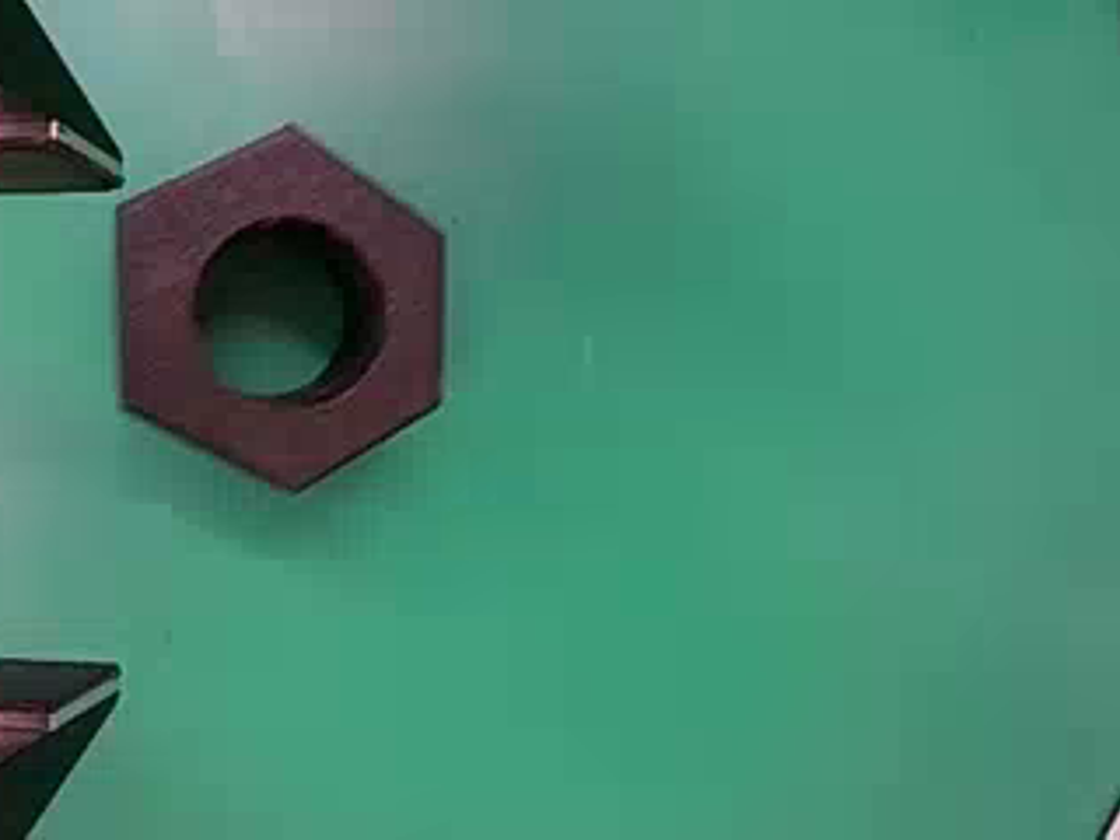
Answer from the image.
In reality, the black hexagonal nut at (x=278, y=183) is 3.3 inches wide.
